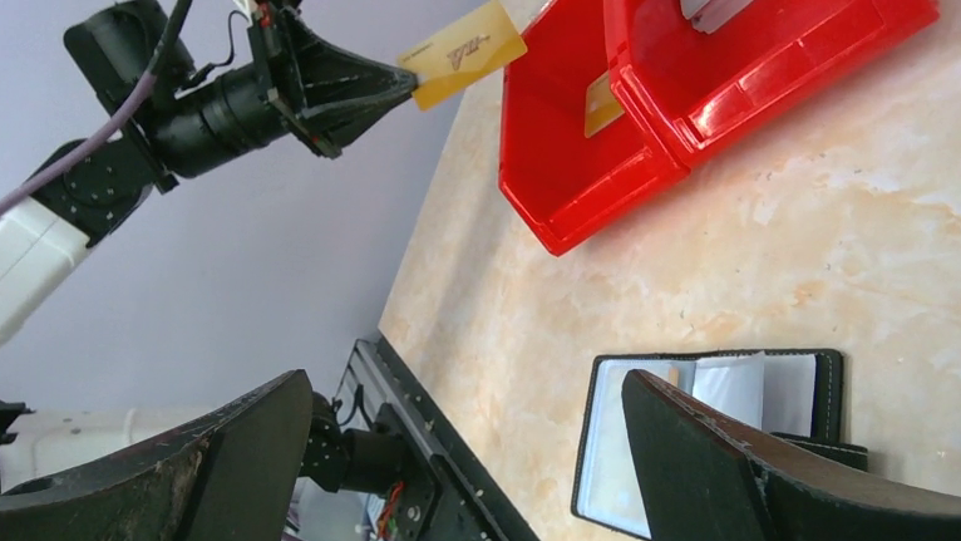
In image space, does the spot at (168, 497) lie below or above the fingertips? below
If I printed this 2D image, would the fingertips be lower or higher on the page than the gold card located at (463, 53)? lower
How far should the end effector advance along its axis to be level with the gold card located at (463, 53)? 0.300 m
